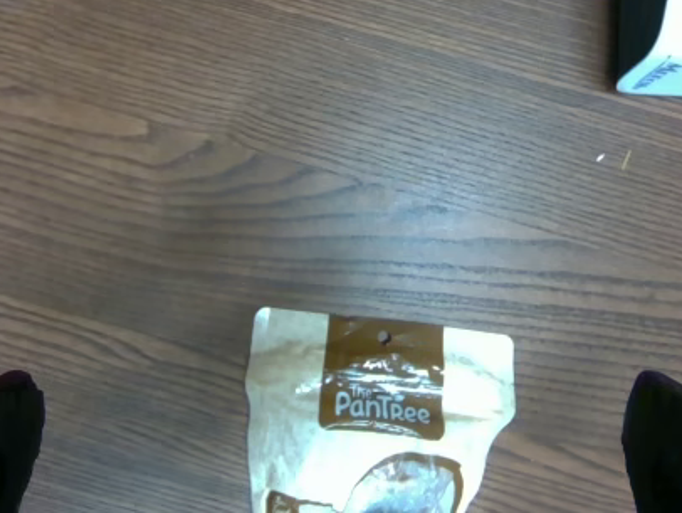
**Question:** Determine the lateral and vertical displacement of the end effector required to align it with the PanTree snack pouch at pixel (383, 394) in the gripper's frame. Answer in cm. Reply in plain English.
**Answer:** Aligning the claw with the PanTree snack pouch at pixel (383, 394) in the gripper's frame takes 3.4 cm to the right and 15.9 cm down.

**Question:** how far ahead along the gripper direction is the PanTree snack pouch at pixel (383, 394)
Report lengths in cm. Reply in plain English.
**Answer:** The approach-axis offset between the TCP and the PanTree snack pouch at pixel (383, 394) is 16.4 cm.

